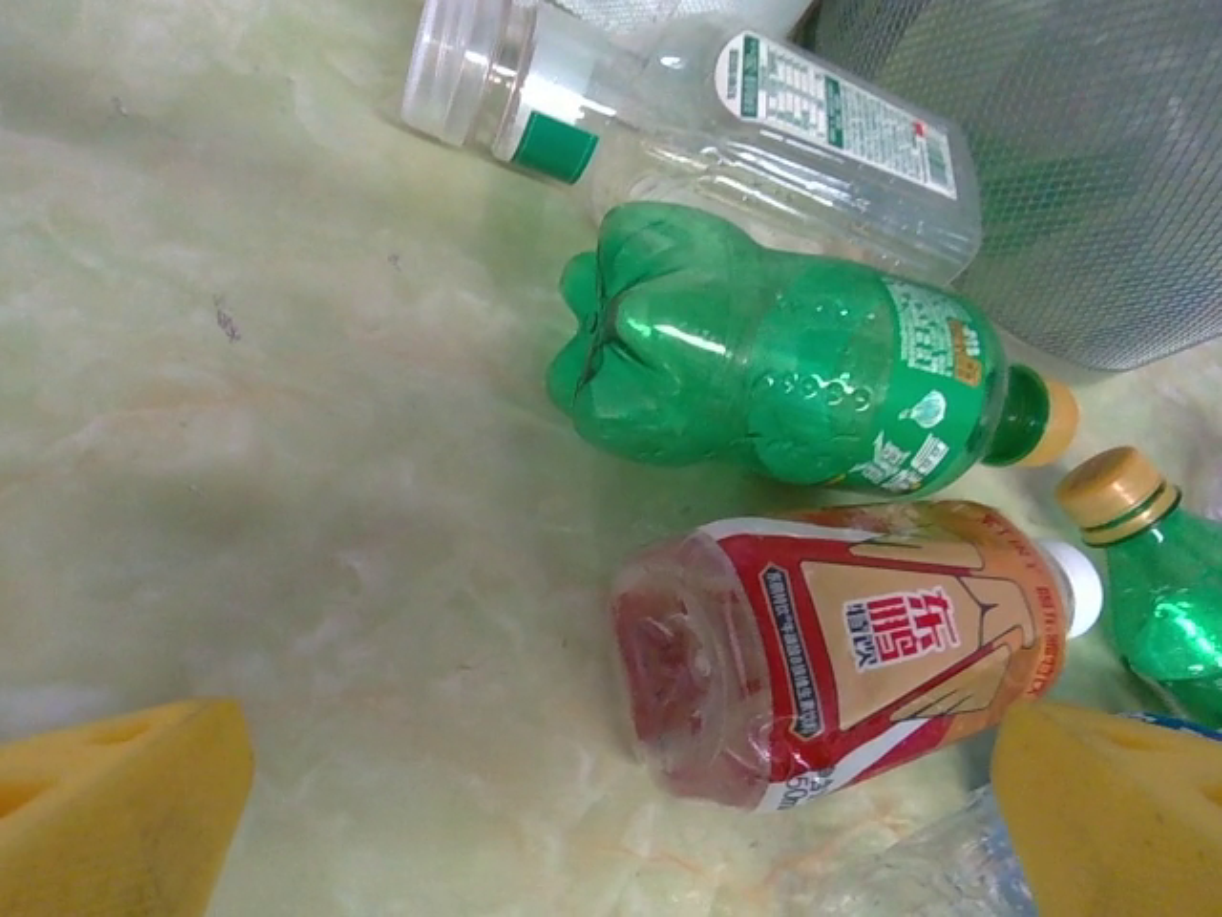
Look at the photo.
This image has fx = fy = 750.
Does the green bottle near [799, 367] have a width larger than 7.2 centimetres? No
